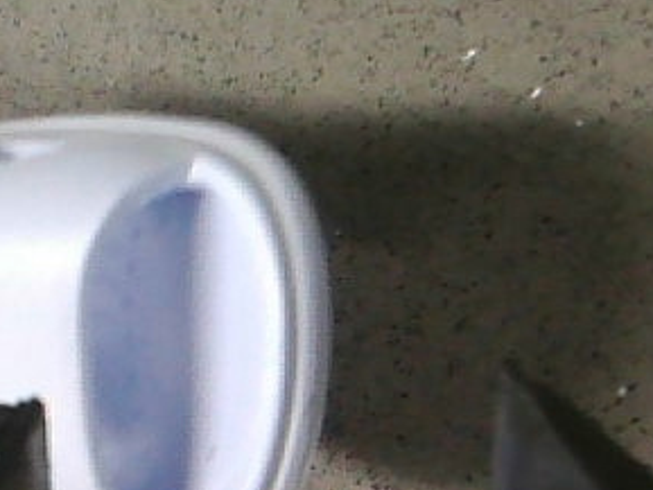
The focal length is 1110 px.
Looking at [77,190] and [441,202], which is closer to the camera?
[77,190]

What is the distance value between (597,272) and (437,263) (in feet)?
0.170

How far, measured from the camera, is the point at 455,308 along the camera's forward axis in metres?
0.337

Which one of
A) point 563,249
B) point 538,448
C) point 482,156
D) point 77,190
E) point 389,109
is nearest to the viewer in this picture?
point 538,448

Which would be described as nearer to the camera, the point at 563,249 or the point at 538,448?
the point at 538,448

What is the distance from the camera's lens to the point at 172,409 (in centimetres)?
26.2

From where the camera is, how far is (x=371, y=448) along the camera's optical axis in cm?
34.5

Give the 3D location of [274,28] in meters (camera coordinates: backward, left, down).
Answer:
(-0.413, 0.019, -0.081)

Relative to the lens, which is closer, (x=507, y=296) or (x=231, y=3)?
(x=507, y=296)

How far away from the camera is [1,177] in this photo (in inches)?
10.08

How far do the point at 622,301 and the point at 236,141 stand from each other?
116 mm

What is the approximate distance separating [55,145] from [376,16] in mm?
157

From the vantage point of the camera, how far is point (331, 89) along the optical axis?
1.274 ft

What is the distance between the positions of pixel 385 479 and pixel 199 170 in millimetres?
132

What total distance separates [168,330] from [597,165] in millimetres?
134

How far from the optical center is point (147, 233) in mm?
250

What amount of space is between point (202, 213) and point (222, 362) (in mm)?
35

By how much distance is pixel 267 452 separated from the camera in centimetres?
24.7

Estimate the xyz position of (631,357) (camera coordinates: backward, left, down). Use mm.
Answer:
(-301, -79, 29)

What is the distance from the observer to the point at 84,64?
1.586 ft

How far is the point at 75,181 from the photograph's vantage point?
0.812 feet

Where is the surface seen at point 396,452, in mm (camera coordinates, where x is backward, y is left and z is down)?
(-339, -20, 61)

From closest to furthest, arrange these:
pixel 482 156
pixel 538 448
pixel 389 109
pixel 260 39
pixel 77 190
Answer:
pixel 538 448 → pixel 77 190 → pixel 482 156 → pixel 389 109 → pixel 260 39
